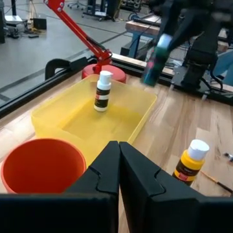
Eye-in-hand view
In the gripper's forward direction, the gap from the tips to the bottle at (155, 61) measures 0.32 m.
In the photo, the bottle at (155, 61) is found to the right of the gripper.
